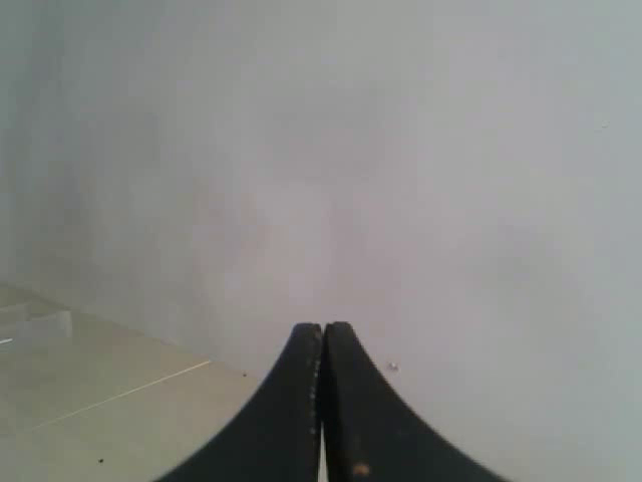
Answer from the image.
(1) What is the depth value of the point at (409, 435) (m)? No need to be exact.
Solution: 0.07
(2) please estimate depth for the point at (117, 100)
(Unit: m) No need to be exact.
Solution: 1.21
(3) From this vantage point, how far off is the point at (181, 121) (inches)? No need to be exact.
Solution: 43
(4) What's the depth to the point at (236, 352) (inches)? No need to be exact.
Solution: 44
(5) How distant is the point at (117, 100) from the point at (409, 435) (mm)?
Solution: 1290
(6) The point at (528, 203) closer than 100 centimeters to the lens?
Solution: Yes.
